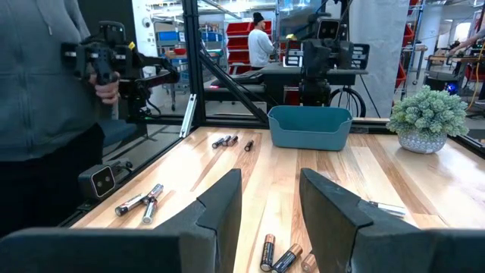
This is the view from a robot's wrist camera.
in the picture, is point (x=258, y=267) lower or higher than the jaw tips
lower

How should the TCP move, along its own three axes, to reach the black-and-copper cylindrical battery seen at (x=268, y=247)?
right by 18 millimeters / down by 175 millimeters / forward by 140 millimeters

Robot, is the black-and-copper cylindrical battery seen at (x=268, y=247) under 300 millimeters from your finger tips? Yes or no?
yes

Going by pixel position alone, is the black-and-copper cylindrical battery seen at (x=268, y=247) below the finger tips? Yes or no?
yes

